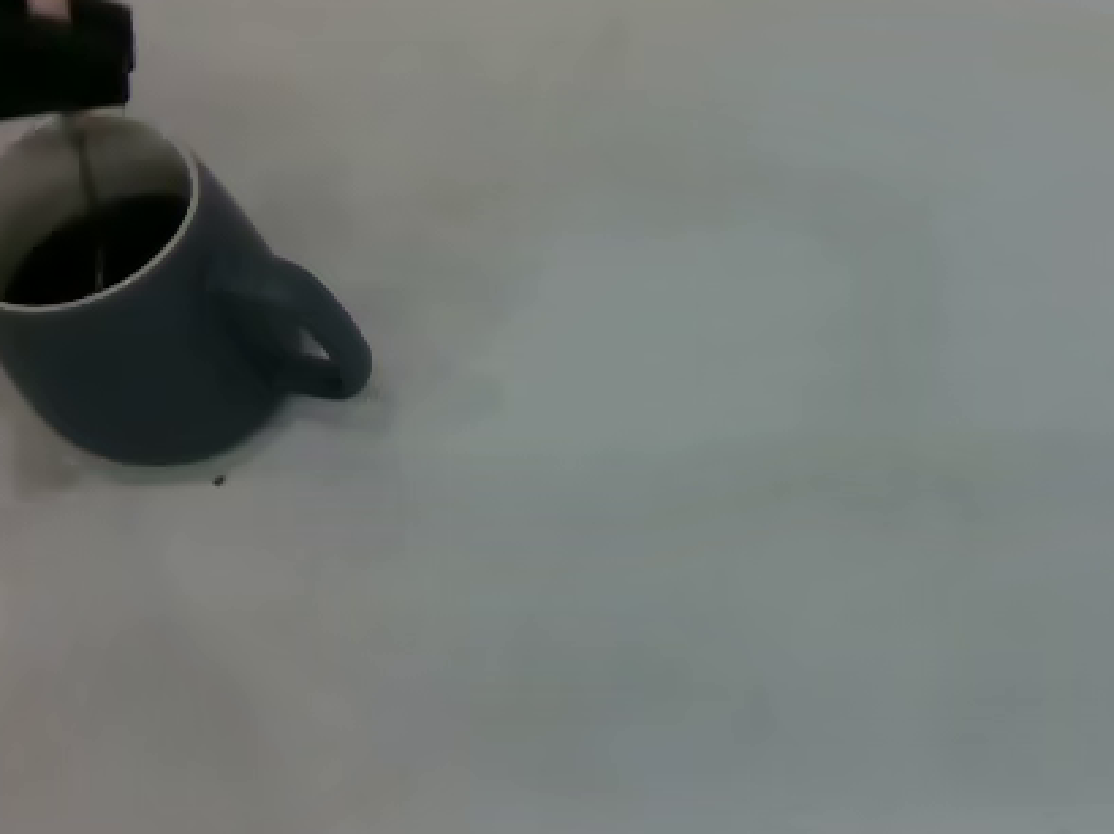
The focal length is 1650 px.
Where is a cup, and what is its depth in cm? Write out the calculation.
Position in the image: (161, 368)
Endpoints: (38, 412), (241, 209)
Apparent size = sqrt((241 - 38)^2 + (412 - 209)^2) = 287 px
Real size: about 9.2 cm
Depth = focal length * real size / apparent size = 1650 * 9.2 / 287 = 52.9 cm
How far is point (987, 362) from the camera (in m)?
0.57
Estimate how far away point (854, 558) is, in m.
0.53
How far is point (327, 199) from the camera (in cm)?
61.4
